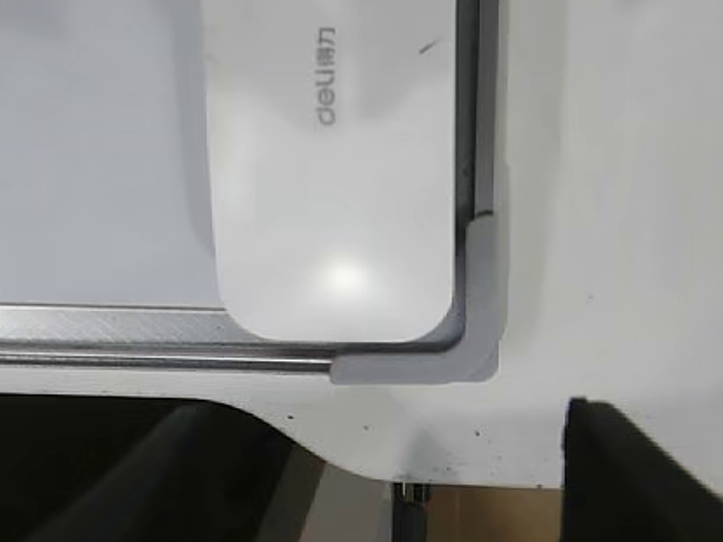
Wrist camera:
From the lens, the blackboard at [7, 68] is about 0.242 meters away.
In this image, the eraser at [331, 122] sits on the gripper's left.
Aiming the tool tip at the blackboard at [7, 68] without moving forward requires 0.104 meters to the left and 0.028 meters up.
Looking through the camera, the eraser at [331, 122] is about 0.204 meters away.
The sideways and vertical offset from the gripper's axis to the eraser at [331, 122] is 0.011 meters to the left and 0.023 meters up.
